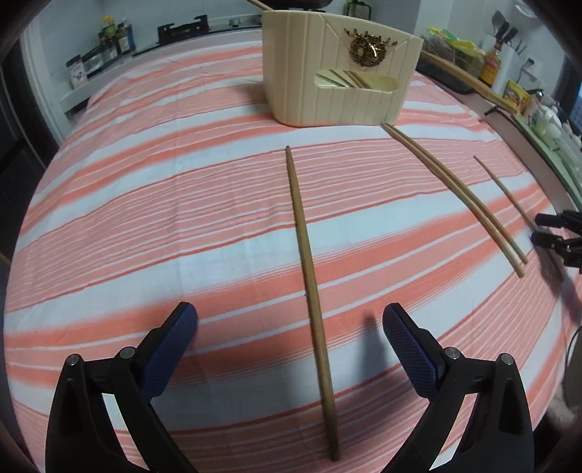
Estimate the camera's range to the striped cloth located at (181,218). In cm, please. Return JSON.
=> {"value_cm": 15.1}
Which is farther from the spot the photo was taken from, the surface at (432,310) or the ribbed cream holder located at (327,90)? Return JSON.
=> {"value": "ribbed cream holder located at (327,90)"}
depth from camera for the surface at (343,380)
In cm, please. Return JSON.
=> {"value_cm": 10.1}
